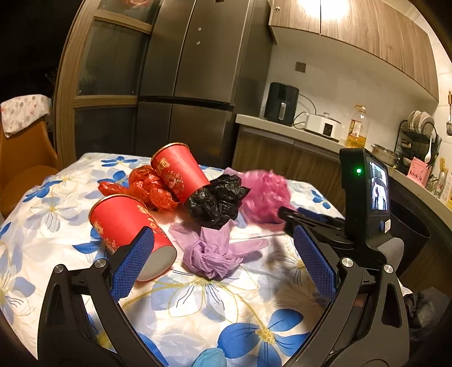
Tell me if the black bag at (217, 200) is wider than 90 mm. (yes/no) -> No.
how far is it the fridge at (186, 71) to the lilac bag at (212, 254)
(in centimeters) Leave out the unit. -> 95.4
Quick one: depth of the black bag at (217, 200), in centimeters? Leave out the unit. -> 22.9
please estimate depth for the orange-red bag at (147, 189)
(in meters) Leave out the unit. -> 0.231
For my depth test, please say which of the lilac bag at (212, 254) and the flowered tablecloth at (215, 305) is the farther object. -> lilac bag
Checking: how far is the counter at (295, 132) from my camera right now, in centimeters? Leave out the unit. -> 80.3
